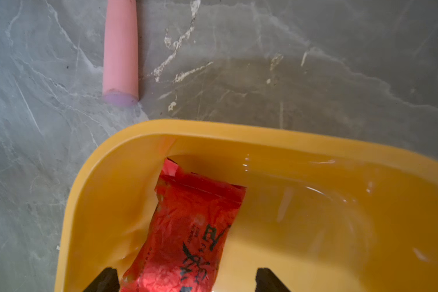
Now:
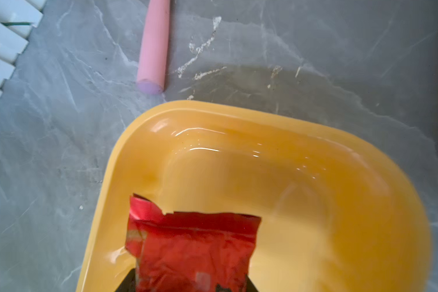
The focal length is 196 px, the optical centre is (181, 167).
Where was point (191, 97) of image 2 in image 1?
[173, 105]
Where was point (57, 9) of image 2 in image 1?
[5, 13]
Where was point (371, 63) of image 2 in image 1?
[399, 37]
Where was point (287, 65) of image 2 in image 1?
[289, 51]
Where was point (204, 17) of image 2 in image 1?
[179, 3]
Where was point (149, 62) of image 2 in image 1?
[116, 67]
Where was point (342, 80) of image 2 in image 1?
[363, 64]
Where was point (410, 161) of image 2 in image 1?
out of view
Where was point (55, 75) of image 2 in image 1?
[12, 93]
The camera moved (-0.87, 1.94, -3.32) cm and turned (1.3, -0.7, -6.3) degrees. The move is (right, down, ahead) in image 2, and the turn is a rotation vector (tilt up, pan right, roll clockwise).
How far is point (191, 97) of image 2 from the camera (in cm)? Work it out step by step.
Same point in image 1: (173, 105)
Lens distortion: small, but non-square pixels can throw off triangulation
Depth ≈ 17.9 cm
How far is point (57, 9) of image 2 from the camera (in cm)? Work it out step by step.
Same point in image 1: (5, 13)
Lens distortion: small, but non-square pixels can throw off triangulation
Depth ≈ 23.3 cm
